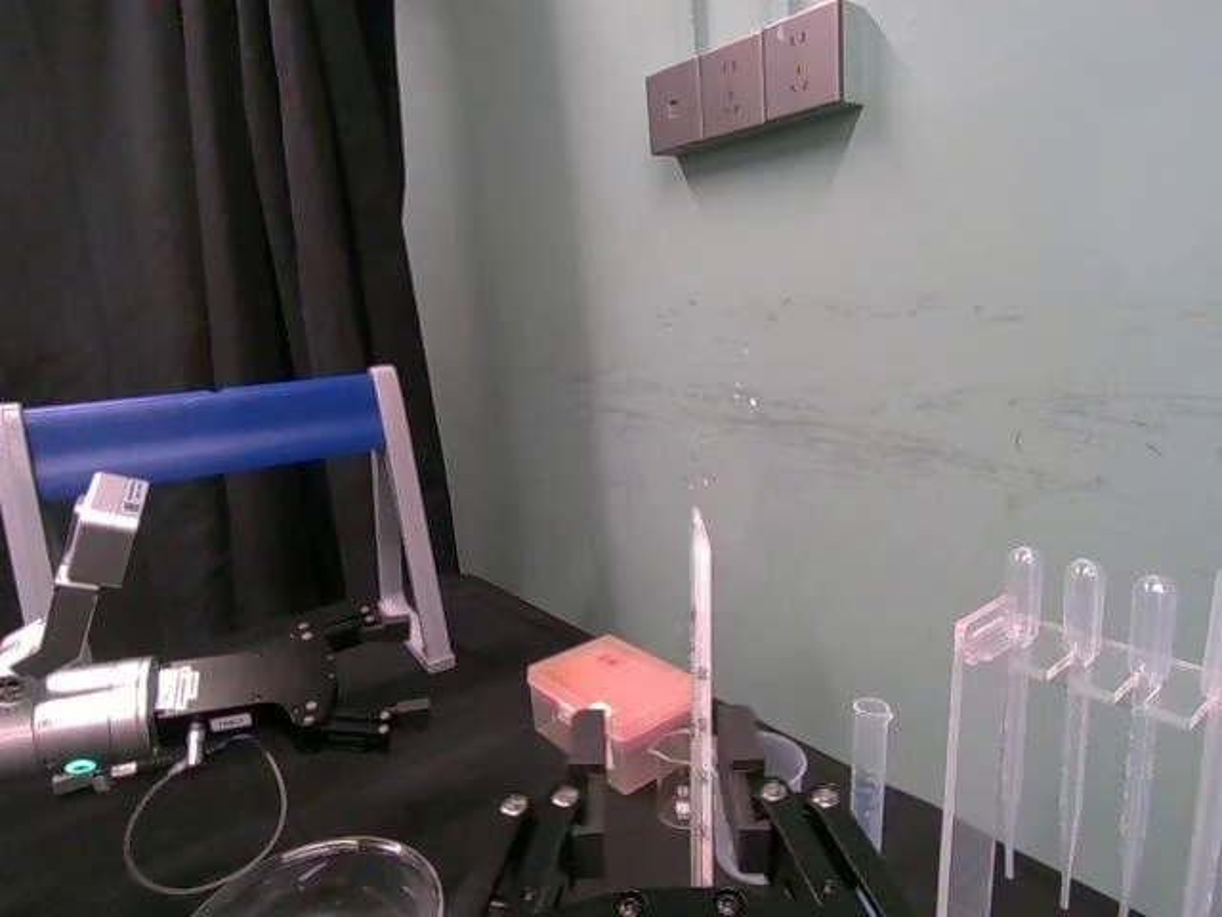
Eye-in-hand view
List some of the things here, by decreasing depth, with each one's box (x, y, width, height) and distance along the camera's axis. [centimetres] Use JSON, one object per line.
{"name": "black curtain", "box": [0, 0, 456, 657], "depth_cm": 108.7}
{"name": "wall power socket", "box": [645, 57, 60, 98], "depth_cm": 83.4}
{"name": "wall power socket", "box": [699, 32, 67, 107], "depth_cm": 76.7}
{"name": "wall power socket", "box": [762, 0, 99, 122], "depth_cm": 69.1}
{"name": "blue metal frame", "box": [23, 373, 363, 128], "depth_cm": 59.9}
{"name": "red plastic box", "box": [527, 636, 166, 157], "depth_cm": 53.0}
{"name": "clear glass beaker", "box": [649, 728, 44, 103], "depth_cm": 49.2}
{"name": "clear graduated cylinder", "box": [852, 697, 42, 153], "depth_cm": 35.5}
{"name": "clear test tube rack", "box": [938, 548, 284, 369], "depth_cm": 31.6}
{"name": "clear plastic pipette", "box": [1001, 546, 42, 333], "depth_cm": 30.3}
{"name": "clear plastic pipette", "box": [1060, 560, 46, 349], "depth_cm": 28.7}
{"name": "clear plastic pipette", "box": [1119, 575, 57, 342], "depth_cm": 26.6}

